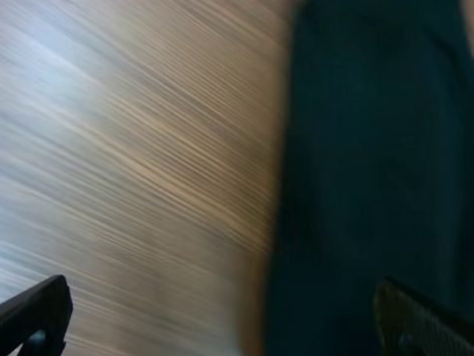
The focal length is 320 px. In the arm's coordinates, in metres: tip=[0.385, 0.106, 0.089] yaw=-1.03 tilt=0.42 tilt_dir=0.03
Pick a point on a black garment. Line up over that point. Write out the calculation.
Black garment: pixel (409, 206)
Going straight down, the gripper lands at: (187, 219)
Offset right in the picture ≈ 0.159 m
Offset up in the picture ≈ 0.003 m
Picture right, in the arm's axes = (cos(yaw), sin(yaw)) = (cos(-1.03), sin(-1.03)) = (0.515, -0.857)
Picture up, in the arm's axes = (-sin(yaw), cos(yaw)) = (0.857, 0.515)
Move = offset right × picture right + offset up × picture up = 0.159 × (0.515, -0.857) + 0.003 × (0.857, 0.515) = (0.084, -0.135) m
New position = tip + move = (0.385, 0.106) + (0.084, -0.135) = (0.469, -0.029) m
Distance to move = √(0.084² + (-0.135)²) = 0.159 m
Already lined up (within 0.02 m)? 0.159 ≥ 0.02, so no
